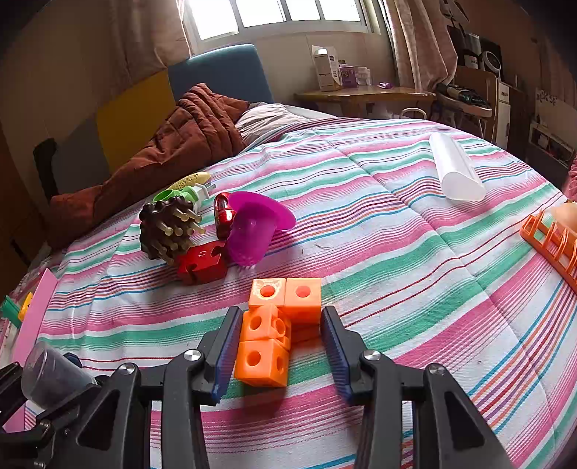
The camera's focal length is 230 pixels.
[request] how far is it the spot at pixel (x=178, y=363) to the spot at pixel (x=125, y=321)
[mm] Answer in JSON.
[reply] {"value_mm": 128}
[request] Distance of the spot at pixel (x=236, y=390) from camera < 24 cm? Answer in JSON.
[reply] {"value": true}
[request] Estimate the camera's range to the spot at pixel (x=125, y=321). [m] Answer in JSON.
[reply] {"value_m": 0.144}
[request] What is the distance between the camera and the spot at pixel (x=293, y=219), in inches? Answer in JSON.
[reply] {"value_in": 6.7}
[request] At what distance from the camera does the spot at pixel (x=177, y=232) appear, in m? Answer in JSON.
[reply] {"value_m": 0.172}
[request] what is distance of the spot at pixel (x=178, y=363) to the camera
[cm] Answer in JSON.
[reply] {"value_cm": 6.5}
